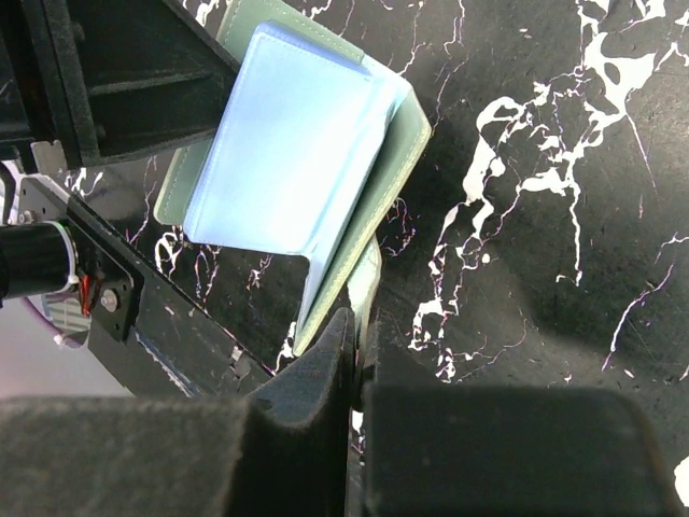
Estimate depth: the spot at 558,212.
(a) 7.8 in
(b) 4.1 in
(a)
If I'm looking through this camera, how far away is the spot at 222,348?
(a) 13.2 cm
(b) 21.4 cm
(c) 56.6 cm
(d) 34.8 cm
(d)
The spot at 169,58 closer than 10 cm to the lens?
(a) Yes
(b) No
(b)
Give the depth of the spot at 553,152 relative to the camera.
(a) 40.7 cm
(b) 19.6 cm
(b)
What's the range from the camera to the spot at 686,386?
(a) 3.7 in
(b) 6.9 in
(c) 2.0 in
(b)
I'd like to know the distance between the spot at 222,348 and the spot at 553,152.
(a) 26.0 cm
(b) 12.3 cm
(a)
